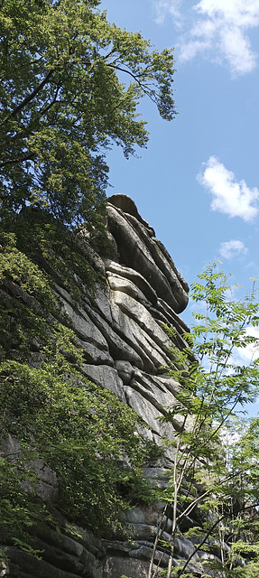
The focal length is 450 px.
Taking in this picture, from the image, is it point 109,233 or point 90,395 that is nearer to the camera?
point 90,395

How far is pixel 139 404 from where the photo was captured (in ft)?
53.5

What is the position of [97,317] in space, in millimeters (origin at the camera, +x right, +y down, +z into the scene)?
(-1169, 1052, 16609)

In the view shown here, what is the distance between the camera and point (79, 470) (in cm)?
798

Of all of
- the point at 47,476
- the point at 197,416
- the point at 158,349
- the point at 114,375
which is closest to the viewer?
the point at 197,416

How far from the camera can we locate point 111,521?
29.7ft

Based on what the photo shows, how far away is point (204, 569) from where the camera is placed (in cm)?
1338

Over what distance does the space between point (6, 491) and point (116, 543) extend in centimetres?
541

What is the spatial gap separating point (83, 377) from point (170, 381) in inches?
402

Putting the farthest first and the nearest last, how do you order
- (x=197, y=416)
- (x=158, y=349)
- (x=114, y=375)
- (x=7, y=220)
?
(x=158, y=349), (x=114, y=375), (x=7, y=220), (x=197, y=416)

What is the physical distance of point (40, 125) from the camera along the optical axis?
14766 millimetres

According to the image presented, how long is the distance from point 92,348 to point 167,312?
10.6 meters

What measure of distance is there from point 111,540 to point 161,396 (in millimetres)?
8040

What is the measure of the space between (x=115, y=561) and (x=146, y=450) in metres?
2.58

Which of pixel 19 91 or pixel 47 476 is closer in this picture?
pixel 47 476

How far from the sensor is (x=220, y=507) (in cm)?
1472

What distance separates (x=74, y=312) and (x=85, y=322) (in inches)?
24.6

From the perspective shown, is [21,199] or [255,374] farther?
[21,199]

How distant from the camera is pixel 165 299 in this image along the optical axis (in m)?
26.7

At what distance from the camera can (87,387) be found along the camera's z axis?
1076 centimetres

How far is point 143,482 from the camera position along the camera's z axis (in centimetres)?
960

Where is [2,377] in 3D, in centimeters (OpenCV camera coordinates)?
(-260, 182, 916)

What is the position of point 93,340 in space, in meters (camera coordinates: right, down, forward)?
(-1.24, 1.75, 15.42)
